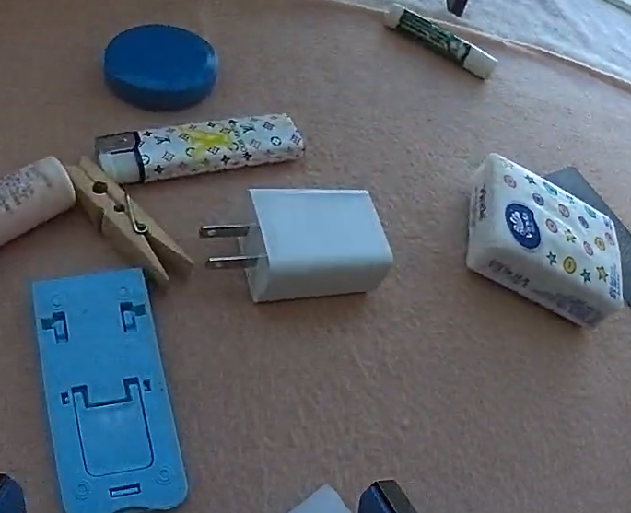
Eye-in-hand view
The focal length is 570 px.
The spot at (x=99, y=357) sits 6.3 in from the camera.
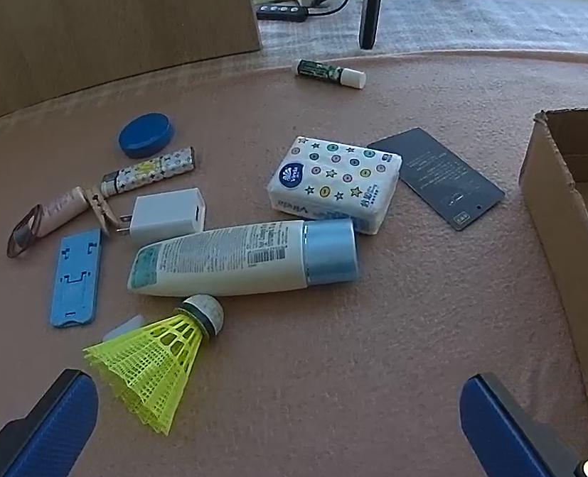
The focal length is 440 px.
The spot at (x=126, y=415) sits 9.0 in from the camera.
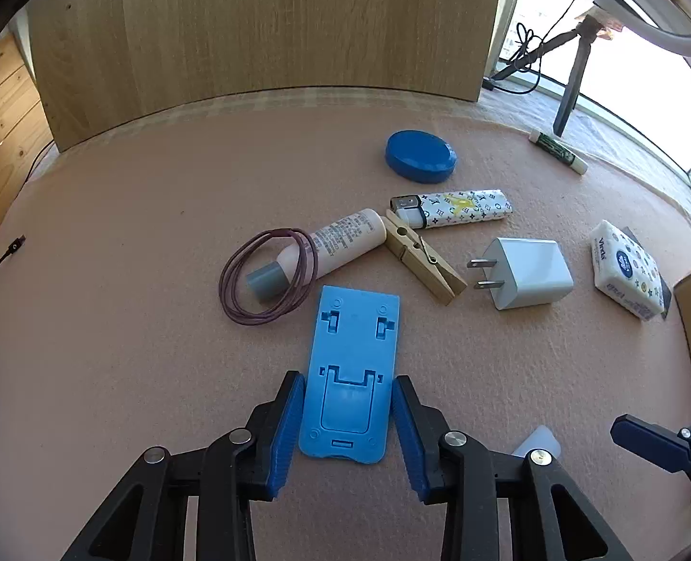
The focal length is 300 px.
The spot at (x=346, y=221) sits 5.6 in from the camera.
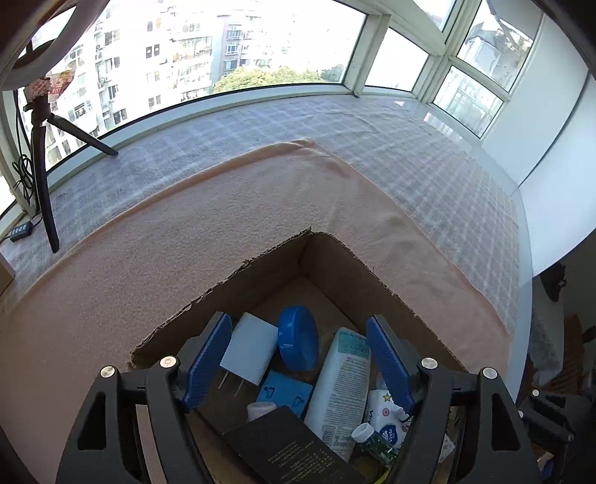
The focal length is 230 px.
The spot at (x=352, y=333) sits 7.1 in from the camera.
